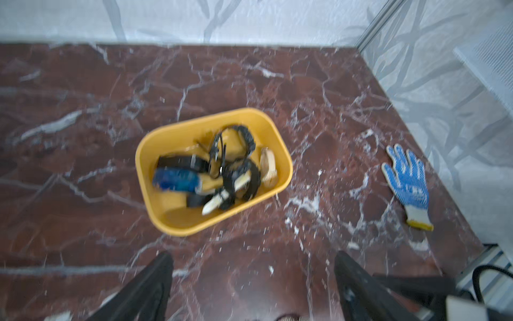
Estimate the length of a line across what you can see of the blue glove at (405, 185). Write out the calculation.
Real size ~ 22.2 cm
Endpoints: (399, 145), (412, 226)
Size in the image = sqrt((412 - 399)**2 + (226 - 145)**2) = 82 px
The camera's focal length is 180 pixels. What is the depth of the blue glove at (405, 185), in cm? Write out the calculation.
Distance from the camera = focal length * real size / size in the image = 180 * 22.2 / 82 = 48.7 cm
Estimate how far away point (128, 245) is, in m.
0.28
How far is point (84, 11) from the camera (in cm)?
37.2
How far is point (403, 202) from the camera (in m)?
0.46
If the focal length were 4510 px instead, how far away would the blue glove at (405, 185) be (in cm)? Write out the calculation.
Distance from the camera = focal length * real size / size in the image = 4510 * 22.2 / 82 = 1221.0 cm
